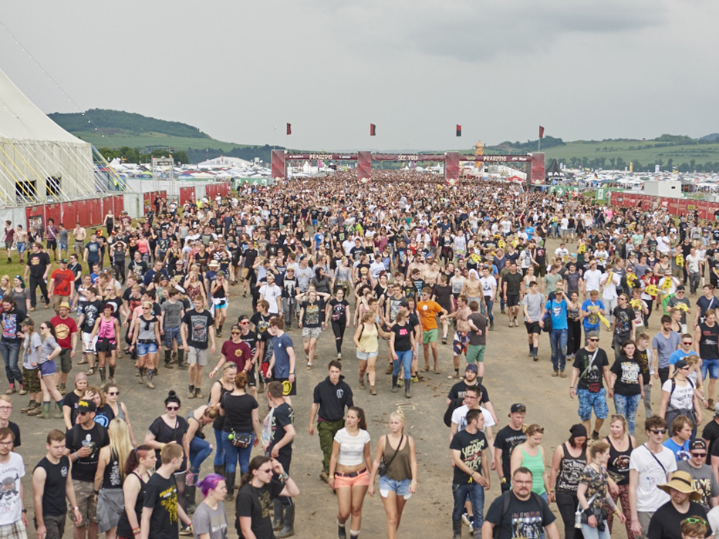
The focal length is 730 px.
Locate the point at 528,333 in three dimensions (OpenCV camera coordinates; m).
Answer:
(3.38, 1.28, 14.58)

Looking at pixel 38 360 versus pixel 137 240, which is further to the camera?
pixel 137 240

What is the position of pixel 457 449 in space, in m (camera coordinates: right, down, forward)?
(0.88, 1.63, 6.60)

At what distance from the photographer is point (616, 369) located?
8.96 metres

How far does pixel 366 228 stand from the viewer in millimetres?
25369

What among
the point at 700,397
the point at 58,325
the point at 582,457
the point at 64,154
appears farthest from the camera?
the point at 64,154

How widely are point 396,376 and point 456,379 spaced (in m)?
1.34

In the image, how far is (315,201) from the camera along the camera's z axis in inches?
1737

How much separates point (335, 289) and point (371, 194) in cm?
3691

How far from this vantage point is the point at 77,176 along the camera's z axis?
41314mm

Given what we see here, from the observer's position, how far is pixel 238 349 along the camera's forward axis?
9.80m

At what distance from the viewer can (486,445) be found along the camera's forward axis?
22.5 feet

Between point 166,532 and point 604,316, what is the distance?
28.8ft

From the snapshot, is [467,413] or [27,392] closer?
[467,413]

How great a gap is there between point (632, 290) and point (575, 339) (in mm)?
3542

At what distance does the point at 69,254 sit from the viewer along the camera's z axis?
24.9 meters

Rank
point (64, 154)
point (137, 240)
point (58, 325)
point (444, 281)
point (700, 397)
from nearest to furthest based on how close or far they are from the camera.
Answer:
1. point (700, 397)
2. point (58, 325)
3. point (444, 281)
4. point (137, 240)
5. point (64, 154)

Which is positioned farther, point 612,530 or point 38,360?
point 38,360

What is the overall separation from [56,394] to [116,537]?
14.2 ft

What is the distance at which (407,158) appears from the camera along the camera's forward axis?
77.1m

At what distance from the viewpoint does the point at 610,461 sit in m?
6.41

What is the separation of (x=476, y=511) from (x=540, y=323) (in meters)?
7.33

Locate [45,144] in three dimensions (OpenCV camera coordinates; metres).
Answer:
(-15.79, -6.30, 37.60)
